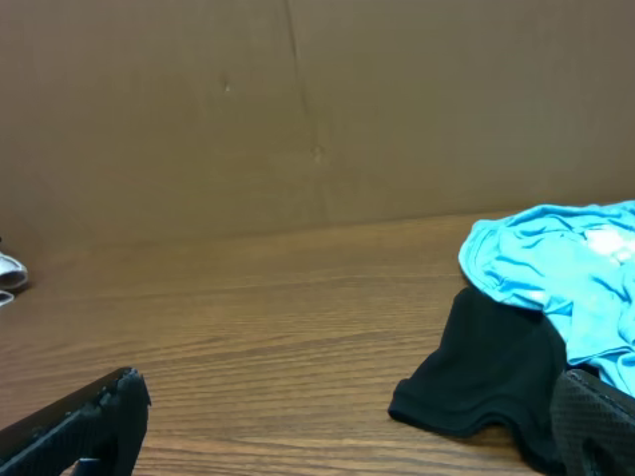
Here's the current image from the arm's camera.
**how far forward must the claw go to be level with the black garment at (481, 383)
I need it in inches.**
Roughly 7.2 inches.

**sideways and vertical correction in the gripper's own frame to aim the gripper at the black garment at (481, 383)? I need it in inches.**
Right 4.0 inches, then down 6.7 inches.

